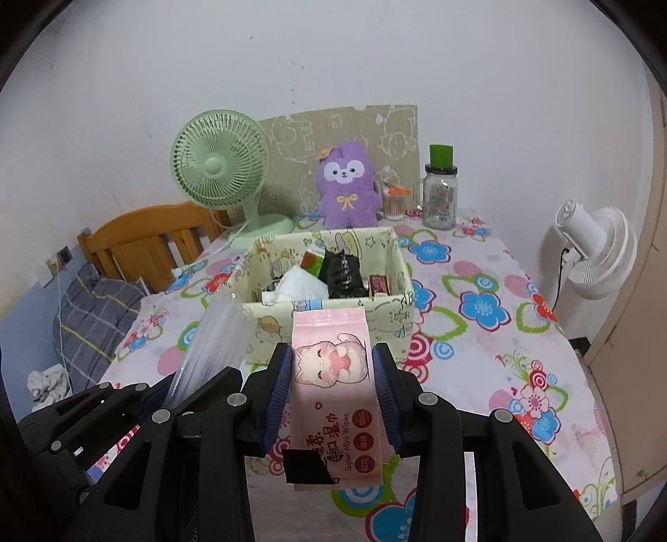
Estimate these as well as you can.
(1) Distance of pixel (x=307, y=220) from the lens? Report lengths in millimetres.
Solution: The camera is 662 mm from pixel (x=307, y=220).
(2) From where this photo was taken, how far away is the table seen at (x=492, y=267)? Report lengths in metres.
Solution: 0.394 m, roughly.
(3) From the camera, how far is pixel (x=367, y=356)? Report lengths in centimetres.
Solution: 11.8 cm.
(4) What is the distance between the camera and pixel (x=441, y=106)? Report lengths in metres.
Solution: About 0.475 m.
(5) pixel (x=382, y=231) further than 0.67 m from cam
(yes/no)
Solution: No
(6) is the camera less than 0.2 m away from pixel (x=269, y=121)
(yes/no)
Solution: No
